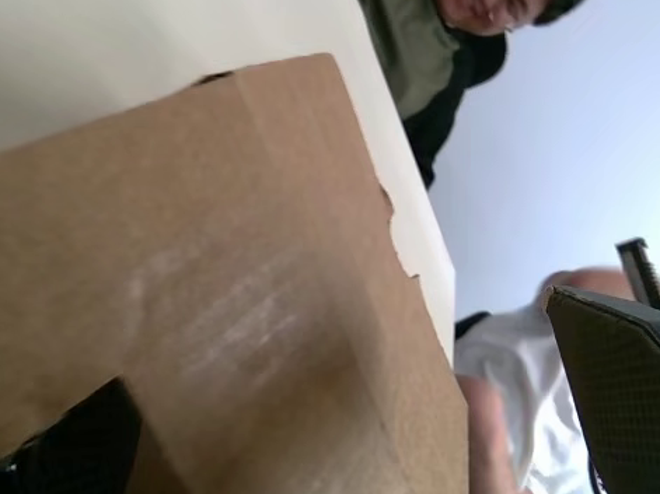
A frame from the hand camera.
Q1. Is the surface at (110, 216) less than 5 centimeters away from where the picture was taken?
A1. no

Q2. The surface at (117, 319) is how far from the camera in centimeters? Number only.
A2. 7.5

Q3. Let me know the depth of the surface at (317, 342). Measure in centimeters. Number only.
A3. 10.4

Q4. Going by depth from the camera, is the surface at (415, 406) the nearer one relative to the surface at (142, 193)?
A4. no

Q5. what depth is the surface at (657, 315) at
Measure in centimeters. Number only.
A5. 8.0

Q6. What is the depth value of the surface at (632, 456) in centimeters? Number only.
A6. 7.5

Q7. distance from the surface at (632, 456) to the surface at (117, 319) in centimeters? Number only.
A7. 7.3

